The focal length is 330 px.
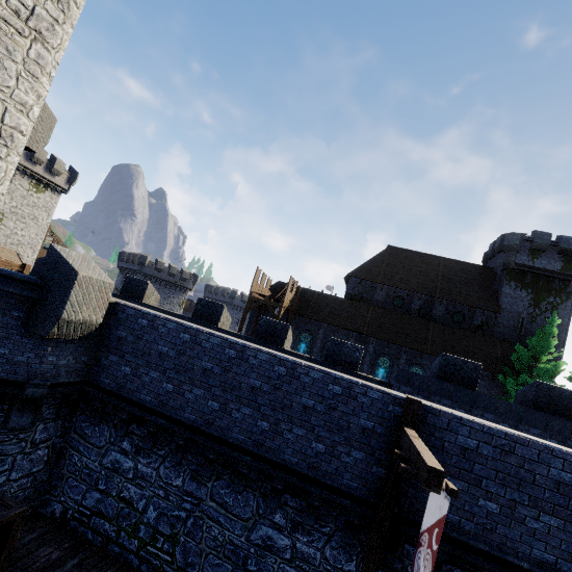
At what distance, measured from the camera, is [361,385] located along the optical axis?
27.5 feet

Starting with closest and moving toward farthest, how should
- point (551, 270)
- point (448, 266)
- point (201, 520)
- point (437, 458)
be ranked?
point (437, 458), point (201, 520), point (551, 270), point (448, 266)

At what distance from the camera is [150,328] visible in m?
9.96

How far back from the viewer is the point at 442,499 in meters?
5.33

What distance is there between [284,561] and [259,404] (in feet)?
13.1

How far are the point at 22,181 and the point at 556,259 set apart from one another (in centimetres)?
5774

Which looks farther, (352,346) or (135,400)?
(352,346)

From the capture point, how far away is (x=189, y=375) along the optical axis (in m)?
9.39

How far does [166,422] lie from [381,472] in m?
5.91

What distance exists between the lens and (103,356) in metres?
10.1

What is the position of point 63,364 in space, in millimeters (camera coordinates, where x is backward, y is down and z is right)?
(-9131, 2223, -6237)

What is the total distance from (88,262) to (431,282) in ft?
112

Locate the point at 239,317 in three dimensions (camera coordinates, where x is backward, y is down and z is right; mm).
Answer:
(-71481, 7022, -10071)

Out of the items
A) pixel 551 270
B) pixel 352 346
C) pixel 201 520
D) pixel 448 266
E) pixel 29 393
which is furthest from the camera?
pixel 448 266

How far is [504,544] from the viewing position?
7161 millimetres

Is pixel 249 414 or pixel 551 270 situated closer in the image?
pixel 249 414

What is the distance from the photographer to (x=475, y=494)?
7.46 meters

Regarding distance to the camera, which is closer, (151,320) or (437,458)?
(437,458)

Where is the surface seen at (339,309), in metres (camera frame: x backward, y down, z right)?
(-34.73, 2.52, 5.54)

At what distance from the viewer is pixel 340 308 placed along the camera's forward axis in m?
34.8

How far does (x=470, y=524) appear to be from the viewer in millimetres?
7358

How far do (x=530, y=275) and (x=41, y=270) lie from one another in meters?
39.9

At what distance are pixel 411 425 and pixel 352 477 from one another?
1928 millimetres
